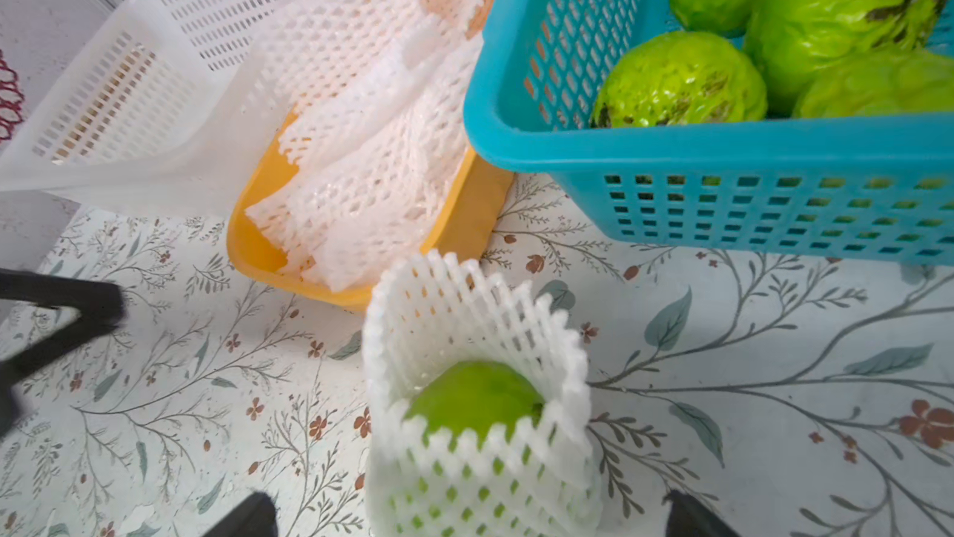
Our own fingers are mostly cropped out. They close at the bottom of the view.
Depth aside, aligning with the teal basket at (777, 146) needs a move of 3in to the right and 3in up.
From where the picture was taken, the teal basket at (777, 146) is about 4in away.
